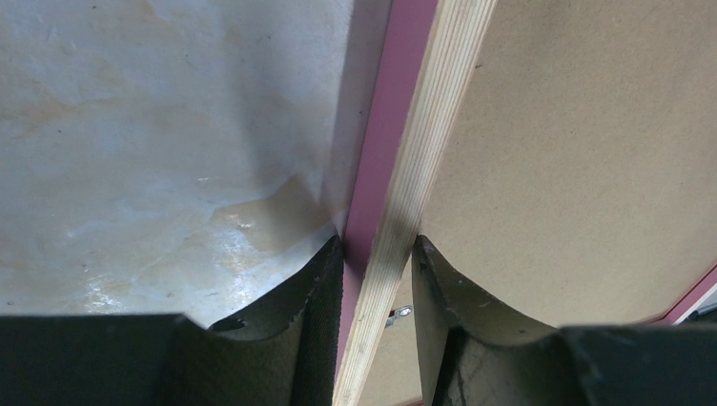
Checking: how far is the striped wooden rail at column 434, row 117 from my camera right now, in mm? The range from the camera to the striped wooden rail at column 434, row 117 is 112 millimeters.
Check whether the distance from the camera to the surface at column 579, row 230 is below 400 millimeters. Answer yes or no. yes
